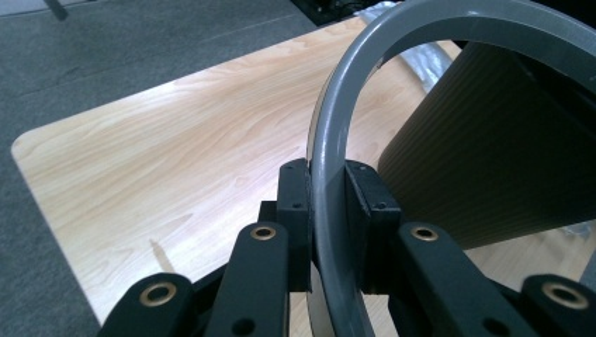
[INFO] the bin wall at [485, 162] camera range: 11.0 inches
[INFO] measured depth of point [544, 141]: 8.9 inches
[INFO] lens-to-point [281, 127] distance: 18.0 inches
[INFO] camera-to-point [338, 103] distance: 4.1 inches
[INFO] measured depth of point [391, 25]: 5.1 inches
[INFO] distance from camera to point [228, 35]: 57.0 inches
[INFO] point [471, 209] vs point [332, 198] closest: point [332, 198]
